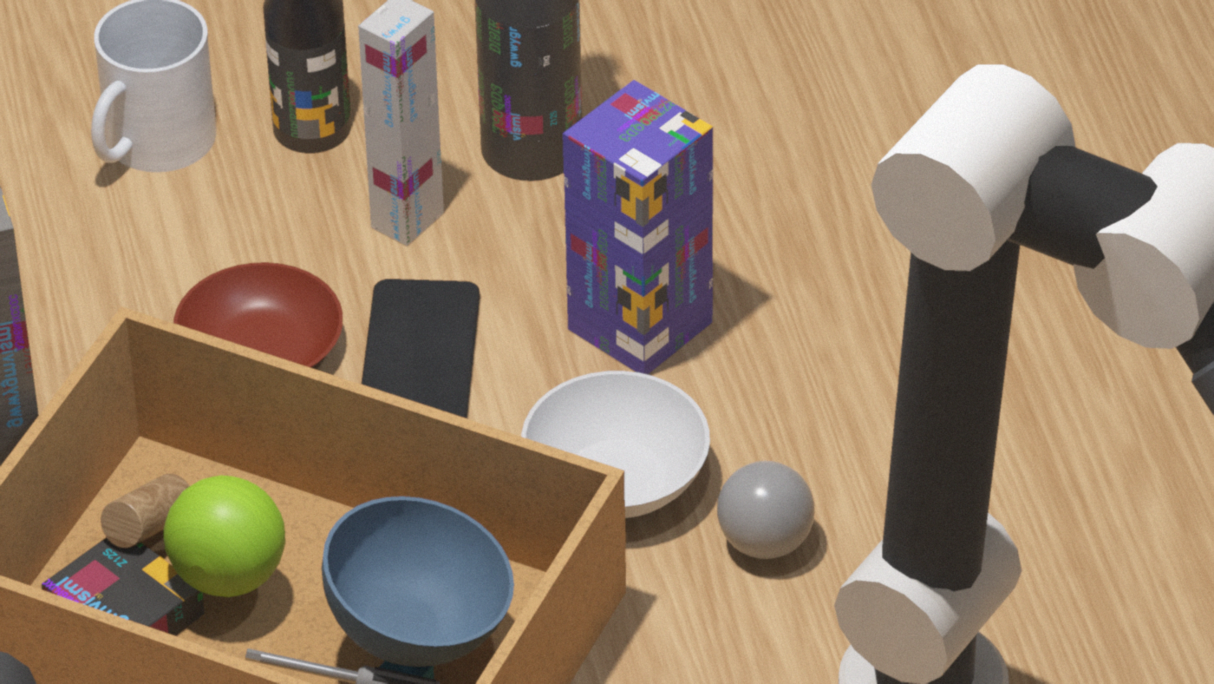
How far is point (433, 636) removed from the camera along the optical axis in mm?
3274

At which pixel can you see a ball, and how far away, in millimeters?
(766, 509), 3319 millimeters

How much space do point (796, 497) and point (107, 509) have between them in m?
0.466

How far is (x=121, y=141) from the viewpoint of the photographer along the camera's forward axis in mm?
3631

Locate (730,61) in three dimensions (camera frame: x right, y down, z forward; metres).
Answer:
(0.094, -0.213, 3.728)

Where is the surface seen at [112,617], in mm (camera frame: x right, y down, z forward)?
(-319, 178, 3173)

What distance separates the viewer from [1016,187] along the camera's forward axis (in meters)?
2.871

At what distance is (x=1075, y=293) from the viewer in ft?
11.631

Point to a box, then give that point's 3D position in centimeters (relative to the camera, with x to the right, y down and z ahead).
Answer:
[401,119], at (-14.6, -15.8, 350.2)

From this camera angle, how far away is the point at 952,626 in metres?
3.136

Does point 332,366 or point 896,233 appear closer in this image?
point 896,233

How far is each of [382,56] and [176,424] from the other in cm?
29.8

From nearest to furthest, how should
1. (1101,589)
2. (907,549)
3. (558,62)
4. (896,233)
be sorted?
(896,233) → (907,549) → (1101,589) → (558,62)

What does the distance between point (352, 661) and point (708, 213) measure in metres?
0.416

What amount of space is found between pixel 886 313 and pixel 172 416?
520 mm

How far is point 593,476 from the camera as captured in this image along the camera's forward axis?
3266 millimetres

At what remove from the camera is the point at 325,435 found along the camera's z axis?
3.360m

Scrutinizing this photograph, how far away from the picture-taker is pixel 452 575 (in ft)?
10.821

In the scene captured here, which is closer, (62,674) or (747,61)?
(62,674)
